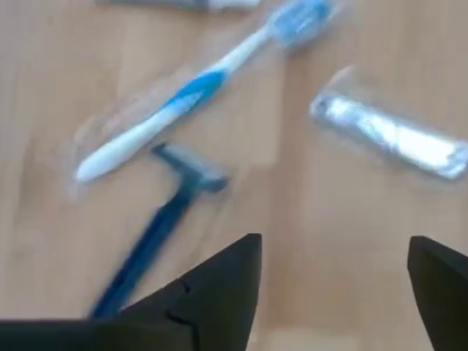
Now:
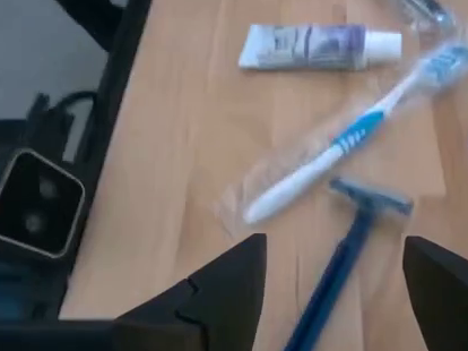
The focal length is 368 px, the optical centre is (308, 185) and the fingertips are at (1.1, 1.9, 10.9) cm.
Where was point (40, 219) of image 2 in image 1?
out of view
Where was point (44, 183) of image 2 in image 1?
out of view
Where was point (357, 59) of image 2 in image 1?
[209, 2]
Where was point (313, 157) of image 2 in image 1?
[145, 119]
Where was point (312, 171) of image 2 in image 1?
[141, 134]
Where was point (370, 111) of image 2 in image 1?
[211, 70]
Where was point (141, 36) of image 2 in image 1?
out of view
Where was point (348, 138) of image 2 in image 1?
[184, 100]
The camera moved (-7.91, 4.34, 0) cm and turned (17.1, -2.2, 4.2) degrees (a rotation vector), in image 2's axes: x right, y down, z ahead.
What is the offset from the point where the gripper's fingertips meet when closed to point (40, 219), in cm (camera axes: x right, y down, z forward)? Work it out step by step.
Match in image 1: out of view, so can't triangulate
Estimated depth ≈ 17.1 cm
Right of the camera = (x − centre x) × depth / focal length = (40 − 308) × 17.1 / 368 = -12.5 cm
Down from the camera = (y − centre y) × depth / focal length = (219 − 185) × 17.1 / 368 = 1.6 cm
Offset = (right, down, depth) − fingertips = (-12.5, 1.6, 17.1) − (1.1, 1.9, 10.9) = (-13.6, -0.3, 6.2) cm
Would the fingertips close on that exact spot? no
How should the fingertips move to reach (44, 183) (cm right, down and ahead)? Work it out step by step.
Match in image 1: out of view, so can't triangulate
Estimated depth ≈ 17.6 cm
Right of the camera ≈ -12.8 cm
Down from the camera ≈ -0.1 cm
Offset = (right, down, depth) − fingertips = (-12.8, -0.1, 17.6) − (1.1, 1.9, 10.9) = (-13.9, -2.0, 6.7) cm
Would the fingertips close on that exact spot? no
